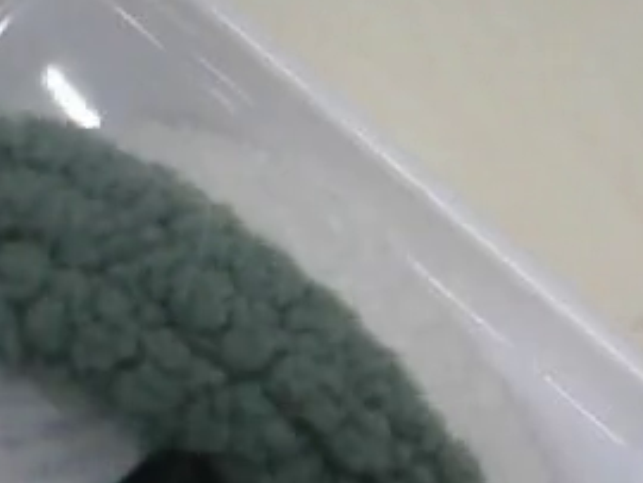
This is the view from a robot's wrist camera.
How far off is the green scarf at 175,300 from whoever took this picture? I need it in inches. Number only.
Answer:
4.6
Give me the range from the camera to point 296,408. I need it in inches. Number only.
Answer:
4.5
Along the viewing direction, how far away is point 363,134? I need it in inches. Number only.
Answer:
12.7
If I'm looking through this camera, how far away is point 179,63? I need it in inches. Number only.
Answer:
12.9
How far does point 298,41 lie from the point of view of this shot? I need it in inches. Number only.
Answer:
12.8
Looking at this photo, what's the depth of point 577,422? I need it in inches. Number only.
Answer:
12.1
